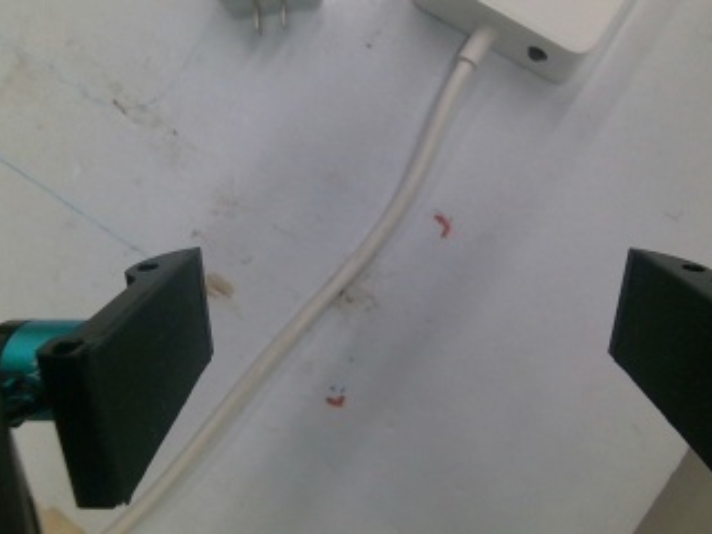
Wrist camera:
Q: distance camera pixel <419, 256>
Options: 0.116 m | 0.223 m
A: 0.223 m
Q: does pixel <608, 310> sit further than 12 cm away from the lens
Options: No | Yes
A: Yes
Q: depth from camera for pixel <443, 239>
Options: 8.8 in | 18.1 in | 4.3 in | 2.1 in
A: 8.8 in
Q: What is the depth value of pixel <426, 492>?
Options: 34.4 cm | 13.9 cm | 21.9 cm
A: 21.9 cm
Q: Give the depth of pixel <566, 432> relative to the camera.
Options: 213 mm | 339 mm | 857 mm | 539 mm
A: 213 mm
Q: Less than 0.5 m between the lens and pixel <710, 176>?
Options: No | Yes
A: Yes
